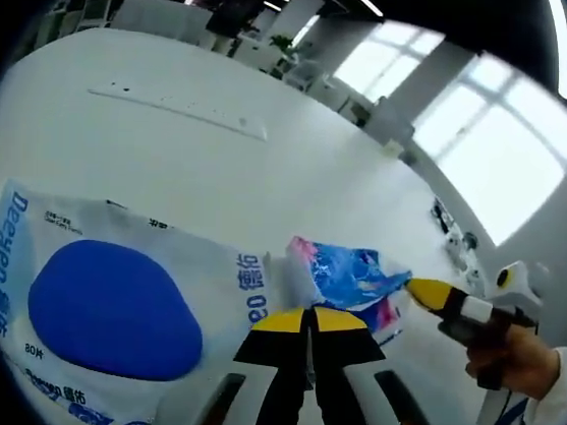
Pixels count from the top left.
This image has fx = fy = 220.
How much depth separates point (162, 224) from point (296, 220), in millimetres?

103

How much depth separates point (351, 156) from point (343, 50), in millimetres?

2829

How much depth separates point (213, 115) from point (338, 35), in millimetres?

3214

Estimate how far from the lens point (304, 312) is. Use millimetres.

106

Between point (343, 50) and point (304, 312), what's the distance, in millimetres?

4809

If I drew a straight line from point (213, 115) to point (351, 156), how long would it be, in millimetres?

368

